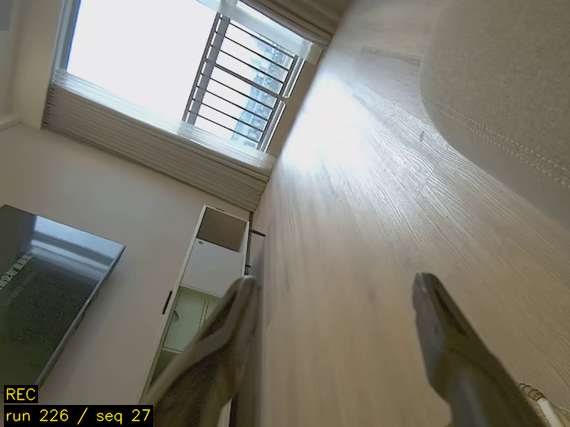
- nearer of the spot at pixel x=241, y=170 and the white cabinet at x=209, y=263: the white cabinet at x=209, y=263
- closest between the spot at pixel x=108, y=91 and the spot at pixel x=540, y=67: the spot at pixel x=540, y=67
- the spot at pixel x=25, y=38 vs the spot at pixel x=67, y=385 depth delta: 1.57 m
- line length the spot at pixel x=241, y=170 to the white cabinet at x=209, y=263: 1.67 m
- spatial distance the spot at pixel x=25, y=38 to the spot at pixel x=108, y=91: 0.69 m
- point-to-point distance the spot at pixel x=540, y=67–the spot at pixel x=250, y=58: 3.73 m
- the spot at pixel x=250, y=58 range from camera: 3.67 m
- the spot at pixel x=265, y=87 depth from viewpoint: 3.79 m
